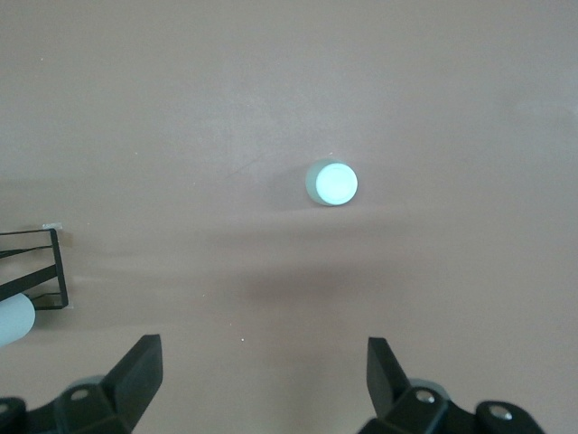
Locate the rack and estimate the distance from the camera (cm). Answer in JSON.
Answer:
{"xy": [54, 271], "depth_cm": 54.7}

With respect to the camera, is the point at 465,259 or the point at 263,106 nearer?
the point at 263,106

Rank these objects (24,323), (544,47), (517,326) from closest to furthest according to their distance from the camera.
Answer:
(24,323) < (544,47) < (517,326)

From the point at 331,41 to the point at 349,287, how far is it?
0.387m

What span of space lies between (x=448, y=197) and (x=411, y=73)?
0.666 ft

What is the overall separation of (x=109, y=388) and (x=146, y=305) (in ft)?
1.659

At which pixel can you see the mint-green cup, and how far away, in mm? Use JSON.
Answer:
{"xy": [333, 183], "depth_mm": 474}

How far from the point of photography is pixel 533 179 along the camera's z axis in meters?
0.560

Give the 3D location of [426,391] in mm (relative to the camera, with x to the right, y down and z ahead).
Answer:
(41, 53, 106)

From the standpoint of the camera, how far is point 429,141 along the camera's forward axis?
1.802 ft

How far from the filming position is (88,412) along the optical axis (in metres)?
0.099

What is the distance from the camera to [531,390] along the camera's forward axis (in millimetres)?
613

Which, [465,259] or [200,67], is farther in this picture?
[465,259]

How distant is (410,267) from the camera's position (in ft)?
1.893

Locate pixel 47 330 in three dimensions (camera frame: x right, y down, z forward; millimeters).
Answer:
(-410, 188, 581)

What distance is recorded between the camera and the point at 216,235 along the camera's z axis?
0.564m

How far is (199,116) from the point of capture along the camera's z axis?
537 millimetres

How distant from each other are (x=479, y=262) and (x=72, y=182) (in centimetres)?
67.2

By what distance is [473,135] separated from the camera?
0.549m
